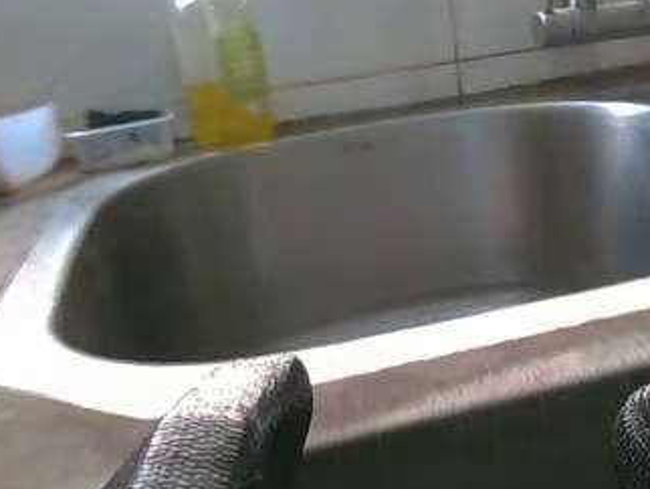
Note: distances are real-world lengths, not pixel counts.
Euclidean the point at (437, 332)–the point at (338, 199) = 17.7 inches
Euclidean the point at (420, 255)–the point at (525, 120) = 5.9 inches
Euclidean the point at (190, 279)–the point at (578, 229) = 12.8 inches
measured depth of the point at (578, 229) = 27.1 inches
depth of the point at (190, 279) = 25.3 inches
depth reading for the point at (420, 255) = 28.9 inches
